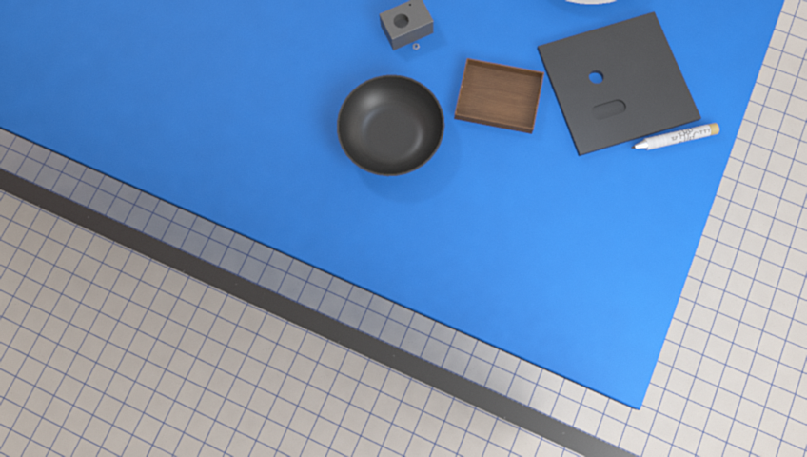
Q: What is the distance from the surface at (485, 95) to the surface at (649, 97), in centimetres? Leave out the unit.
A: 24.8
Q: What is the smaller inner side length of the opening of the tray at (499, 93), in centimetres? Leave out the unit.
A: 9.2
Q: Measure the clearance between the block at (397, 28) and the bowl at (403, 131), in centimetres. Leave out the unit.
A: 6.1
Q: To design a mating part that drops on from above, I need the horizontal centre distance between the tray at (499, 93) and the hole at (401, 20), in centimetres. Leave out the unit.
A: 18.9
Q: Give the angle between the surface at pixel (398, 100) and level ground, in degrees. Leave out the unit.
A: 33
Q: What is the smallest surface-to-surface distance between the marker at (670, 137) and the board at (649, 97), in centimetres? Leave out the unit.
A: 0.6
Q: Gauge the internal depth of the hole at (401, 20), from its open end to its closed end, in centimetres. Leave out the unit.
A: 1.5
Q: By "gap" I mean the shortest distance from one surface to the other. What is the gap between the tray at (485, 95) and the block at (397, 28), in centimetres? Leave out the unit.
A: 7.4
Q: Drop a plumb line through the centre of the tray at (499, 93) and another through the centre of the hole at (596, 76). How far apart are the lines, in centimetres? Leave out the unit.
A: 15.3
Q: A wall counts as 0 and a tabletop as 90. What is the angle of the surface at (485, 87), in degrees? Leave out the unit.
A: 90
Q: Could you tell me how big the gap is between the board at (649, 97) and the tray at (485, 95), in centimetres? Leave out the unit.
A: 0.8
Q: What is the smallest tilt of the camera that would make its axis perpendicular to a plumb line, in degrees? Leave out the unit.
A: 77
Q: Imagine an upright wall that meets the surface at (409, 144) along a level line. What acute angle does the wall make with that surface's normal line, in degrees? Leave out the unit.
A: 1
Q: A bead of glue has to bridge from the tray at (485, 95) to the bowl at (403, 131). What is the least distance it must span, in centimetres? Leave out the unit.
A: 2.6
